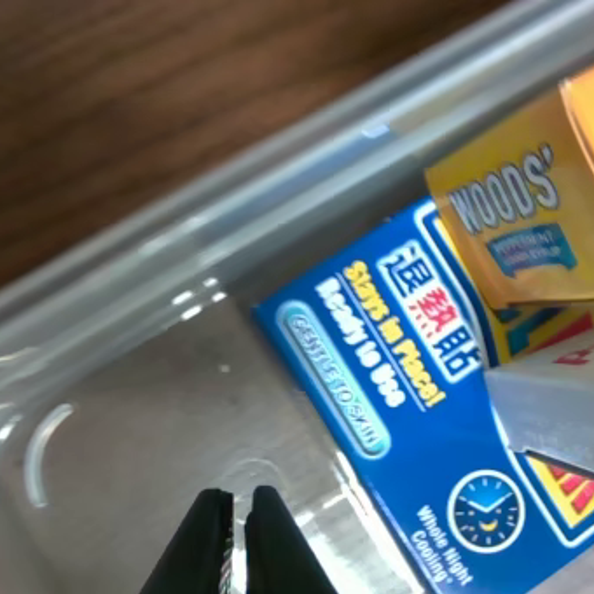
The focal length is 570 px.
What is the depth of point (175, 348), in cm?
17.3
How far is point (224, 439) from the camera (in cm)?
17.3
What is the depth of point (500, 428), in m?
0.148
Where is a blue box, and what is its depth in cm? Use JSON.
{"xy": [386, 334], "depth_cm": 14.6}
